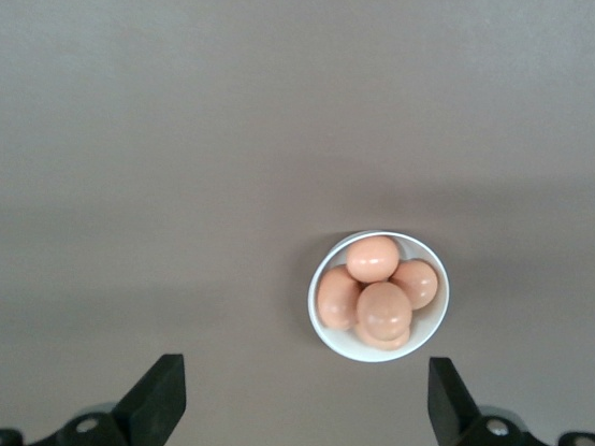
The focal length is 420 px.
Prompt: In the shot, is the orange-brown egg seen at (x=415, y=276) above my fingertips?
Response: Yes.

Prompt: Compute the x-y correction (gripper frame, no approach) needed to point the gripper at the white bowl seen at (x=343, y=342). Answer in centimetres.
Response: Go 1.7cm right and 7.1cm down.

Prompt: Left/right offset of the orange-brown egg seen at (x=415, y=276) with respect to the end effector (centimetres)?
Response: 7.7cm right, approximately.

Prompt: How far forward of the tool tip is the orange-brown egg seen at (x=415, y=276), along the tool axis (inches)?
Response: The orange-brown egg seen at (x=415, y=276) is 7.2in ahead.

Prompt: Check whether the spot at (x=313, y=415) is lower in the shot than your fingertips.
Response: Yes.

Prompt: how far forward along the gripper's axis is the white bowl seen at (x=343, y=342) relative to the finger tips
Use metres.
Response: 0.184m along the approach axis.

